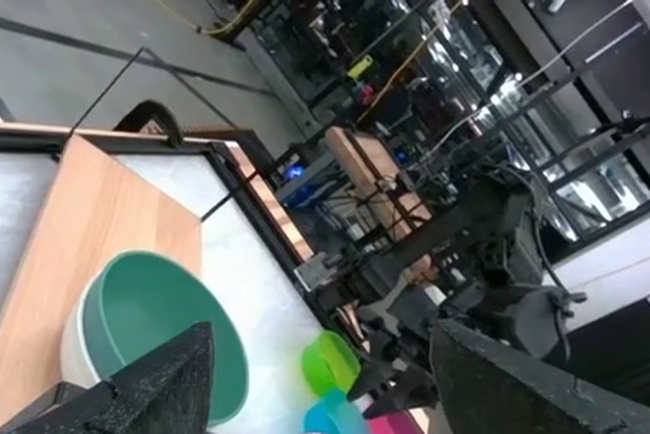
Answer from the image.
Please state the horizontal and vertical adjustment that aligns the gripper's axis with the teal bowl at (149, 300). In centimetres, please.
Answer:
12.1 cm to the left / 10.5 cm down
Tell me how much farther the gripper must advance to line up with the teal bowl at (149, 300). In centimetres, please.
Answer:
approx. 25.2 cm
